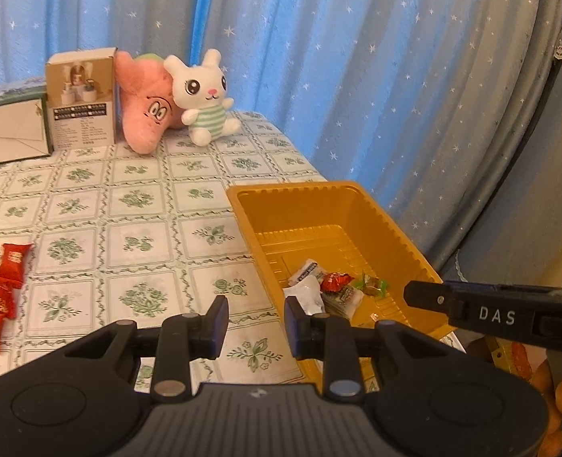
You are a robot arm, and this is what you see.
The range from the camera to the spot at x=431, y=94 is 33.9 in.
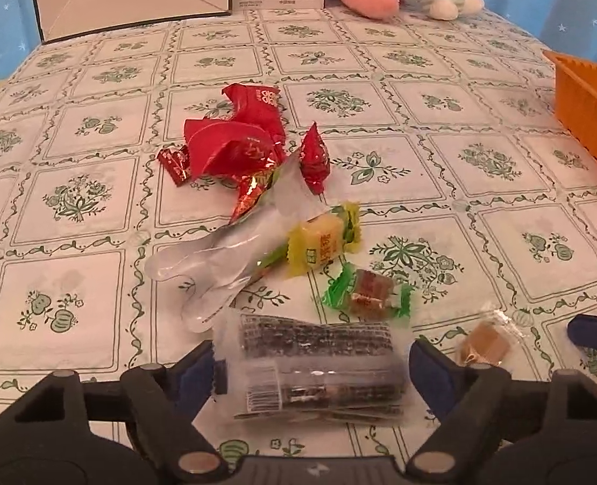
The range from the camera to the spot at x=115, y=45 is 16.0 in.
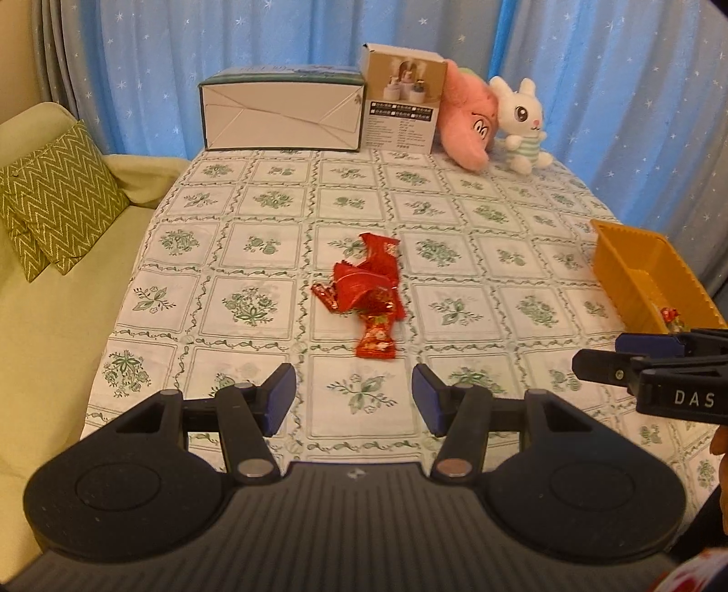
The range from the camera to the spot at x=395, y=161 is 21.4 in.
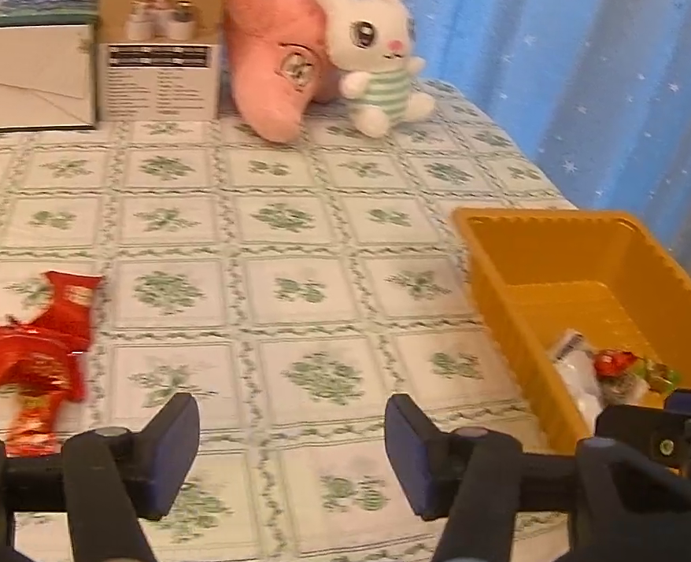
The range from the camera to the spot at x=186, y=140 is 23.5 in.
